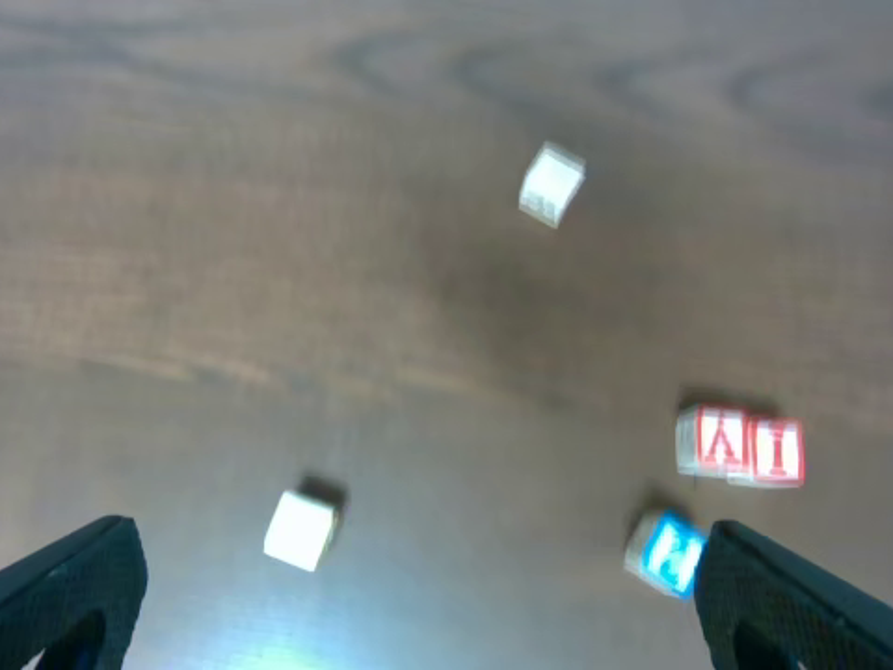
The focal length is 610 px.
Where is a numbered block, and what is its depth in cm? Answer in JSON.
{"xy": [665, 546], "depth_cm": 32.5}
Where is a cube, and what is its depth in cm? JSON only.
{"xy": [302, 529], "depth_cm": 33.3}
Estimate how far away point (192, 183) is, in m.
0.43
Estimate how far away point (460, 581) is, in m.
0.35
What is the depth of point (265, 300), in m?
0.40
